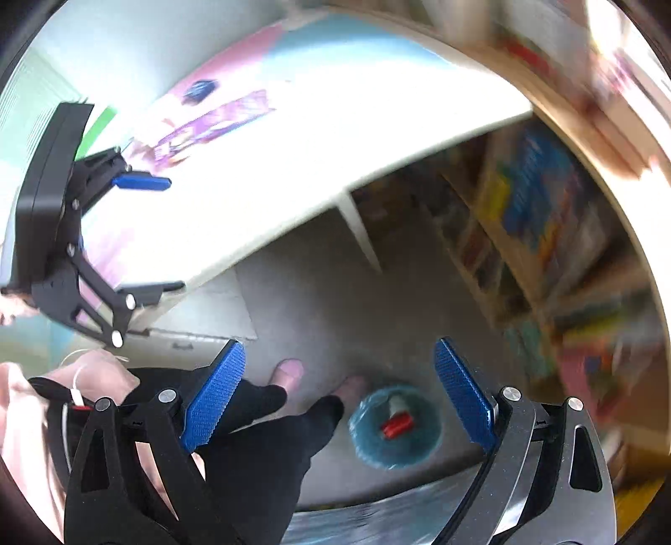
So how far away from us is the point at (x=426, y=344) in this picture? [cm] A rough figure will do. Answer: 81 centimetres
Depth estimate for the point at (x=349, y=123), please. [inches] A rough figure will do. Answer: 9 inches
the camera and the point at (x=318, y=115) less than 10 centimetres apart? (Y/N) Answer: N
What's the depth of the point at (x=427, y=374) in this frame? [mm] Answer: 782 millimetres
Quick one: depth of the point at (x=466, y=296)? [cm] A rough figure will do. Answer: 81 centimetres
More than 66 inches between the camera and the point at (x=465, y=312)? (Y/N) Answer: N
